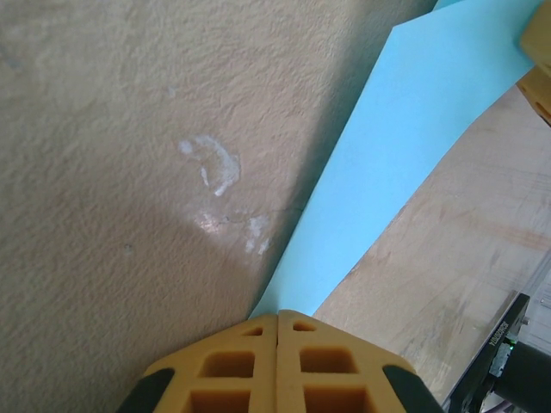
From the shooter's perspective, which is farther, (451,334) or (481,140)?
(451,334)

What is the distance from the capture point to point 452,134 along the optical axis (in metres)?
0.123

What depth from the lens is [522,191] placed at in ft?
0.852

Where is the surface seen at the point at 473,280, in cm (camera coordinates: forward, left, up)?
(23.5, -14.3, -5.4)

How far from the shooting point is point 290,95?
75 mm

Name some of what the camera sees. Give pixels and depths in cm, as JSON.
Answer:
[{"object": "blue paper", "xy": [405, 147], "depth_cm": 10.8}]

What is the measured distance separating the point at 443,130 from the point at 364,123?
0.045 meters

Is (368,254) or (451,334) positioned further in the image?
(451,334)

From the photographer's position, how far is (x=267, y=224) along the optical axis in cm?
8.2

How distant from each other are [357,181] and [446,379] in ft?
0.850

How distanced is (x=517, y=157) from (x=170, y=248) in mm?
245

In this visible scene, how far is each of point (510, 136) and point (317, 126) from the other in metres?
0.173

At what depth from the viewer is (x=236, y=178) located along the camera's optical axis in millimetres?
71

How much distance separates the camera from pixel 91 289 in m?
0.058

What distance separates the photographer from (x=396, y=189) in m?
0.113

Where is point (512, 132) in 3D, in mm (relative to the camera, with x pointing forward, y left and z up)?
(197, -143, 43)

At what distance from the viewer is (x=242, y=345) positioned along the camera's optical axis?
7.2cm
